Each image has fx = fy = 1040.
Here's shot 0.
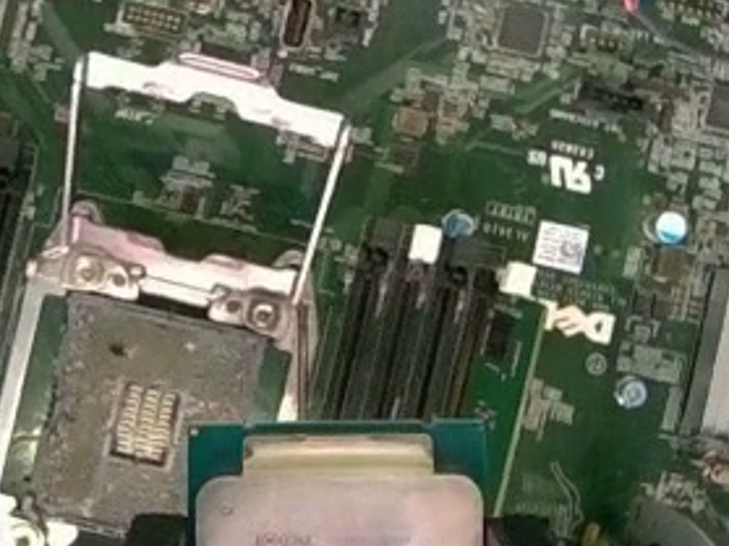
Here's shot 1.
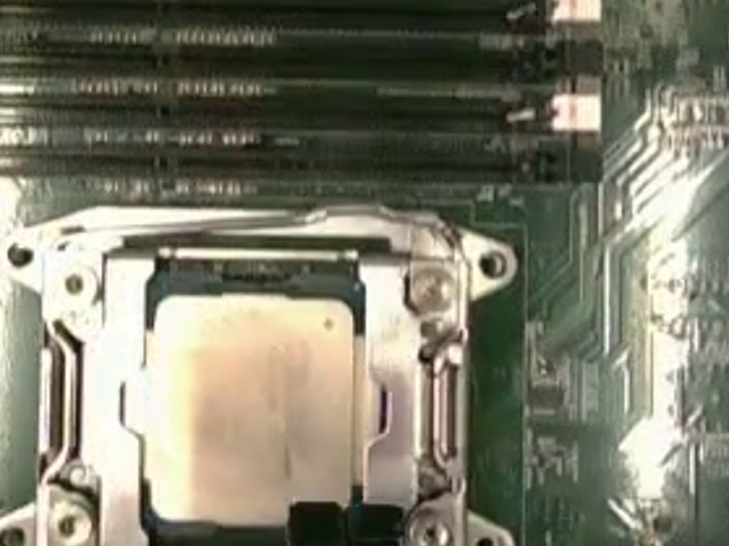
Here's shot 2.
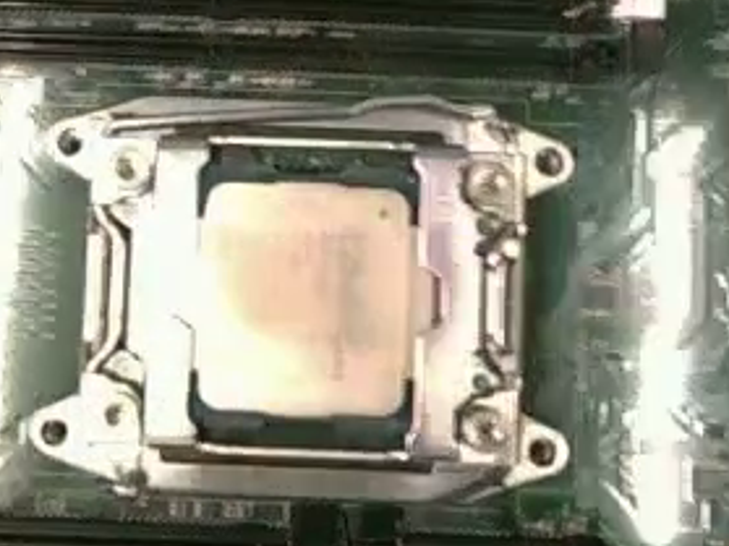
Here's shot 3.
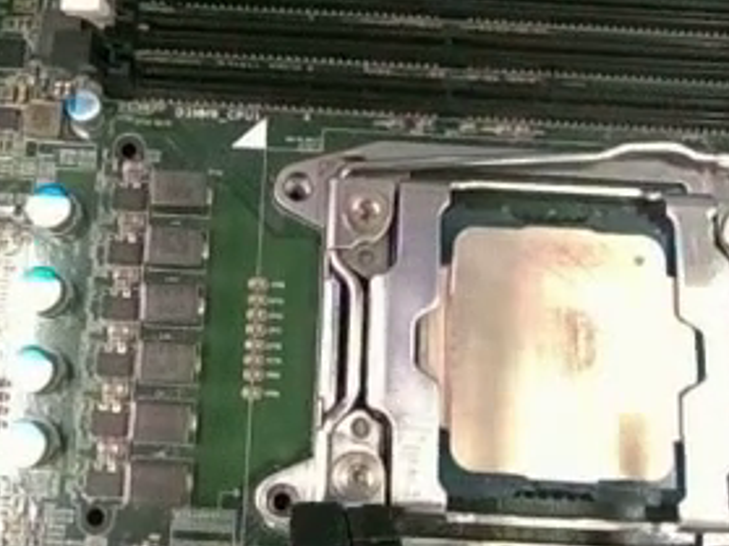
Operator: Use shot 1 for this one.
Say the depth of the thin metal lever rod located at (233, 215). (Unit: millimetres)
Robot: Roughly 205 millimetres.
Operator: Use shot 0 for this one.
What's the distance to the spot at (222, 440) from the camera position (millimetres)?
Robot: It's roughly 159 millimetres from the lens.
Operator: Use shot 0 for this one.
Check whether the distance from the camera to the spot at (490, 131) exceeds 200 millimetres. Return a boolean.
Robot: True
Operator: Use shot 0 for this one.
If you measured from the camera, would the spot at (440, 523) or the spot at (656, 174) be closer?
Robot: The spot at (440, 523), I think.
